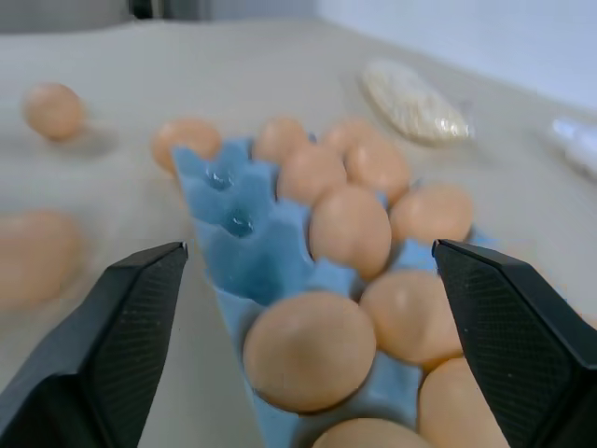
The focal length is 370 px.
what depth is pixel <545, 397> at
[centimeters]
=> 6.1 centimeters
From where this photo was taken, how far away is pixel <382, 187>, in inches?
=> 8.5 inches
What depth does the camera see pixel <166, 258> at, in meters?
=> 0.089 meters
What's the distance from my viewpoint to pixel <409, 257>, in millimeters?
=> 174 millimeters
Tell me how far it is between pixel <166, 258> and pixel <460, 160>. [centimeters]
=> 31.7 centimeters
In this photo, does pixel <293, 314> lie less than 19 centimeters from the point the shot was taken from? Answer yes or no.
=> yes
